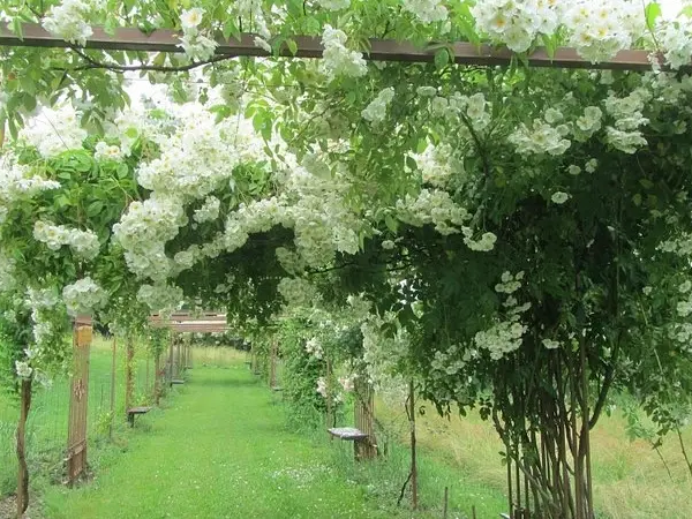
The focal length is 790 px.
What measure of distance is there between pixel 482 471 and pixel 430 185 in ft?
17.1

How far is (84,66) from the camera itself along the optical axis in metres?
1.87

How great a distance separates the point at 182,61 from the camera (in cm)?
195

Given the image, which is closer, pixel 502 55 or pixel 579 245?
pixel 502 55

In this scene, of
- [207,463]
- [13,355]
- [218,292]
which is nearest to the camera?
[218,292]

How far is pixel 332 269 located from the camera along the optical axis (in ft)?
10.5

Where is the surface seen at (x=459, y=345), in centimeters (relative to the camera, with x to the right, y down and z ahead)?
(50, 38, 349)

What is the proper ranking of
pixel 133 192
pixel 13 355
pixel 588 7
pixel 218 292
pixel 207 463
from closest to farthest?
pixel 588 7 < pixel 133 192 < pixel 218 292 < pixel 13 355 < pixel 207 463

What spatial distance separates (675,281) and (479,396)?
1322 millimetres

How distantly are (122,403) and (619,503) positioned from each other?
31.7 ft

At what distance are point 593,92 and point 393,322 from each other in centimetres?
160

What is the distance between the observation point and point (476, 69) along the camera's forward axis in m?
2.16

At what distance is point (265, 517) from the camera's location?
6.02m

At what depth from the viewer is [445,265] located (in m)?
3.00

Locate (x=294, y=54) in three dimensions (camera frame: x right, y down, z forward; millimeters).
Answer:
(-110, -441, 1709)

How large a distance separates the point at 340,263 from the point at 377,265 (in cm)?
15

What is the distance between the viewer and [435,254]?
10.2ft

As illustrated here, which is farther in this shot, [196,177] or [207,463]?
[207,463]

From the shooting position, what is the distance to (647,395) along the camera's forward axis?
3.23 metres

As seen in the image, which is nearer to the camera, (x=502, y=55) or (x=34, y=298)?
(x=502, y=55)

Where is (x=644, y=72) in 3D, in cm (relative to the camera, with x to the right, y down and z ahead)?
(76, -48, 203)

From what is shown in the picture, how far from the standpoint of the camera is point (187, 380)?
2236cm

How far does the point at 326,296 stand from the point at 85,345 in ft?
14.9
